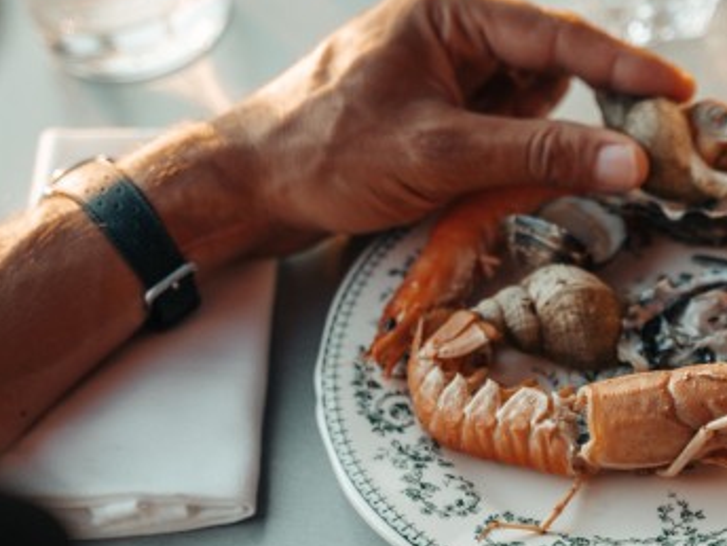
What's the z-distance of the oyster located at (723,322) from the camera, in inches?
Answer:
Close to 31.4 inches.
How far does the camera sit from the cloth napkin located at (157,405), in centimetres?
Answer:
Approximately 80.9 centimetres.
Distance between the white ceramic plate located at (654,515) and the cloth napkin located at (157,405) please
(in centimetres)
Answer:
The distance is about 20.3 centimetres.
